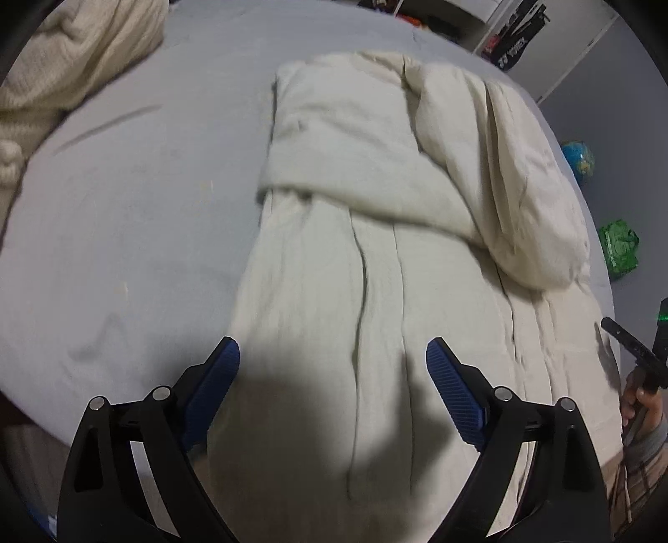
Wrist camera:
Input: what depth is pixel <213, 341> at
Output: approx. 14.4 cm
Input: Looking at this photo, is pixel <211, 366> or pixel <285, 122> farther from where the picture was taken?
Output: pixel <285, 122>
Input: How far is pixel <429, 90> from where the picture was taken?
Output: approx. 19.4 cm
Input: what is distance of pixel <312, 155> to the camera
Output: approx. 18.0 cm
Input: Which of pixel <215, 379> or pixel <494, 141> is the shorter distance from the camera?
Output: pixel <215, 379>
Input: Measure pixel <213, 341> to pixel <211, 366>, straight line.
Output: approx. 6.5 cm
